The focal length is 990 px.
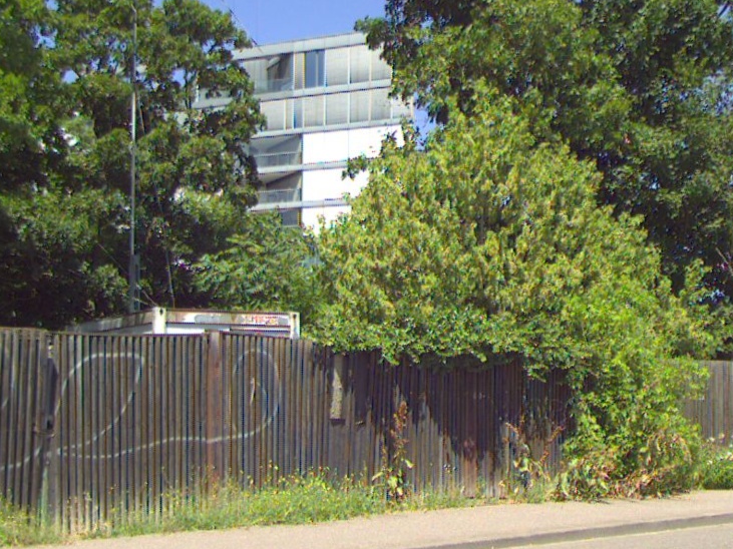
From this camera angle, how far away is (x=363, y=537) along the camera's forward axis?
9.32 metres

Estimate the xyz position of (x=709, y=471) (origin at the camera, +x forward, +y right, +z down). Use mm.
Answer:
(15597, 5426, 3002)

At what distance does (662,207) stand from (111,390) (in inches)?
688

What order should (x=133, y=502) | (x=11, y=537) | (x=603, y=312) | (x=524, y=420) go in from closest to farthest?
1. (x=11, y=537)
2. (x=133, y=502)
3. (x=524, y=420)
4. (x=603, y=312)

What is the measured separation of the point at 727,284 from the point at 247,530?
16691mm

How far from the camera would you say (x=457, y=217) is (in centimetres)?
1890

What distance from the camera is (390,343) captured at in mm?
12314

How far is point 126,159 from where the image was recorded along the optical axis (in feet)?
95.3

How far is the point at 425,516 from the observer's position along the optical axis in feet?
35.3

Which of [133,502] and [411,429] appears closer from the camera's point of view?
[133,502]

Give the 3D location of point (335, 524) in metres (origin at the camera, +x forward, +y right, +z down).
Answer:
(10.28, -0.33, 2.54)

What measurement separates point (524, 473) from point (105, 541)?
689cm

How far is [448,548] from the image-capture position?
9.42 meters

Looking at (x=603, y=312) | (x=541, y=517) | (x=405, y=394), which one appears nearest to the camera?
(x=541, y=517)

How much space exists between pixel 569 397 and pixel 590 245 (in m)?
3.30

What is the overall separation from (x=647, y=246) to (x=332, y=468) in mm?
8436

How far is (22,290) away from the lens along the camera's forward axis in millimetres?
31011

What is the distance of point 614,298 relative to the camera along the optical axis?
1675 cm

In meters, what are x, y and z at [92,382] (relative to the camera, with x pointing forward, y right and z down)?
(10.05, -2.83, 1.07)

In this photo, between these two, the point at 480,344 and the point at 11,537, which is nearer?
the point at 11,537

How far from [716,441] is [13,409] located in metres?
10.9

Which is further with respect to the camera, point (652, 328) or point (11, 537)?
point (652, 328)

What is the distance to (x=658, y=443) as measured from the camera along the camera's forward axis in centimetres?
1451
